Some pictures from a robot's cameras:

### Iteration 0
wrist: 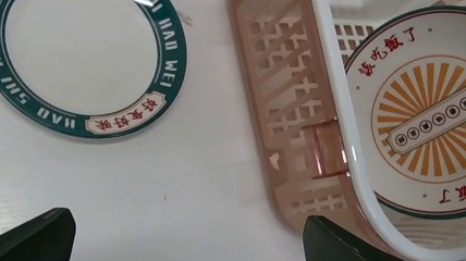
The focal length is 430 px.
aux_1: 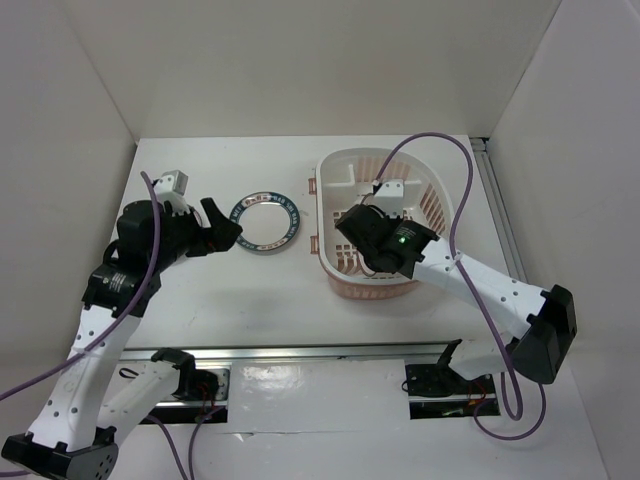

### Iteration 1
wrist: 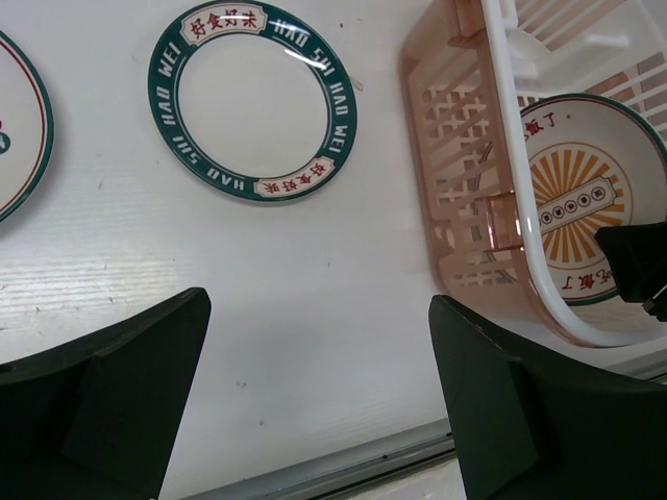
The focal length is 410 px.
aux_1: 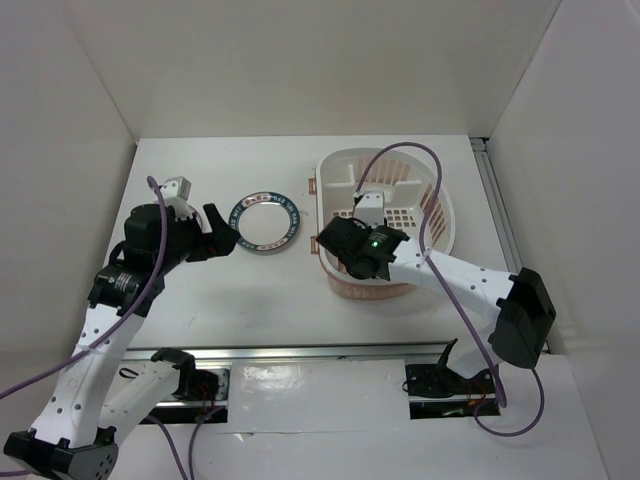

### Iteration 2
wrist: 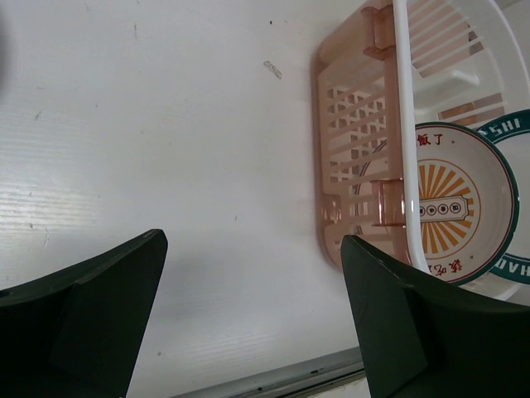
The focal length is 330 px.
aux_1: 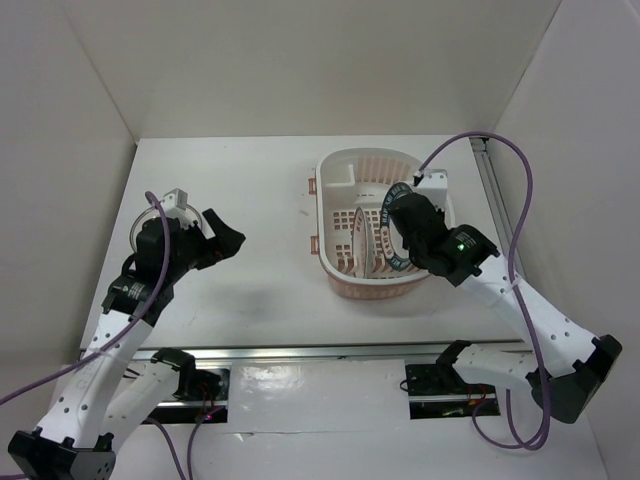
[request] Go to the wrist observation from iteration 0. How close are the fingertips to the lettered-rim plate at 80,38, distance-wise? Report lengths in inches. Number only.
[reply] 13.0
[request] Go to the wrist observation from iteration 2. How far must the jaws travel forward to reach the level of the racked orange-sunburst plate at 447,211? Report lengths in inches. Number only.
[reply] 6.0
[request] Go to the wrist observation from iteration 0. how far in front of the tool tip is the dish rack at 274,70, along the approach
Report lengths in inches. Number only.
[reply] 10.6
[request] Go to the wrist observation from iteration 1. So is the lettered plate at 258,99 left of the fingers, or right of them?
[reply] left
